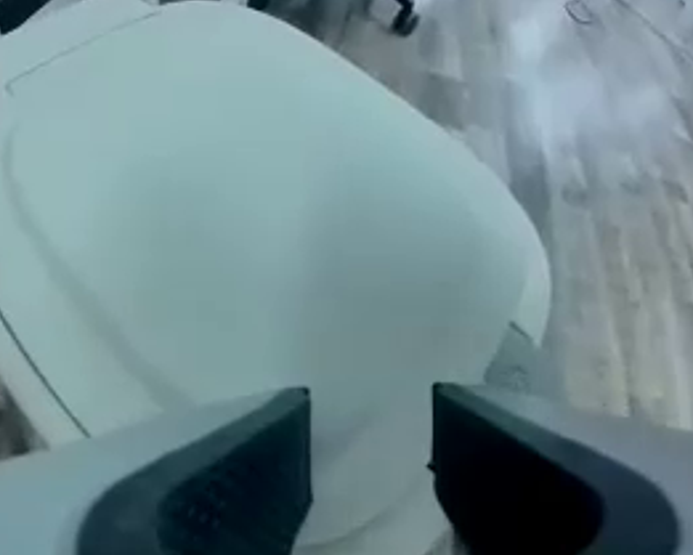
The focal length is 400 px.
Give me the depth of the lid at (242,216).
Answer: Close to 147 mm.
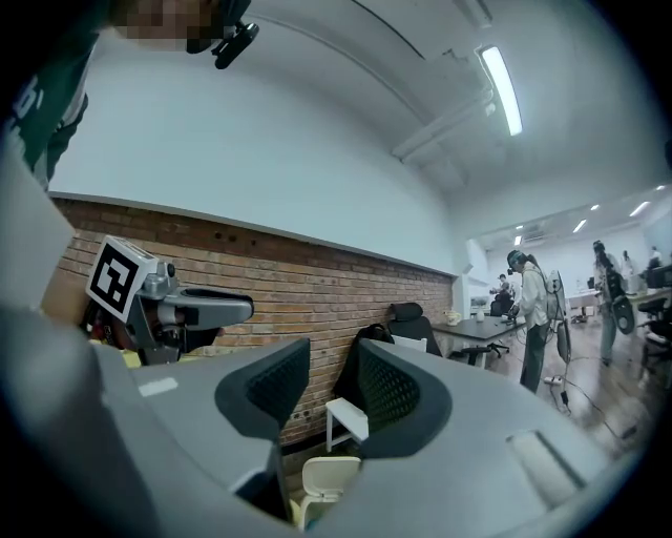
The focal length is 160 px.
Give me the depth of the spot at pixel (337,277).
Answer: Close to 1088 mm.
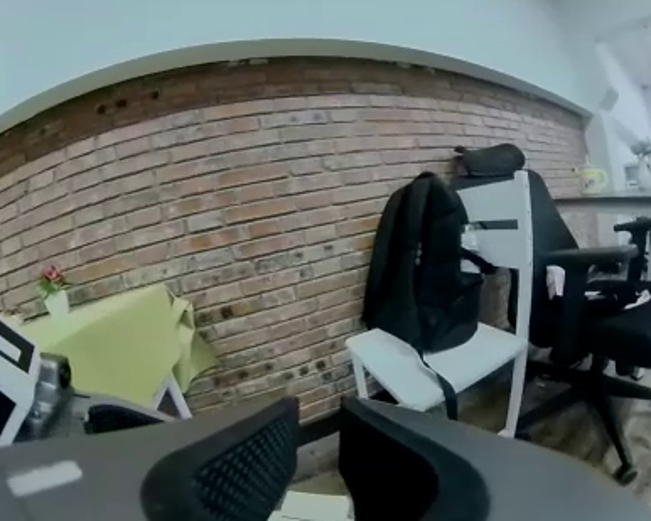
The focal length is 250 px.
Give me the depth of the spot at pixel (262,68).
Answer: Close to 765 mm.
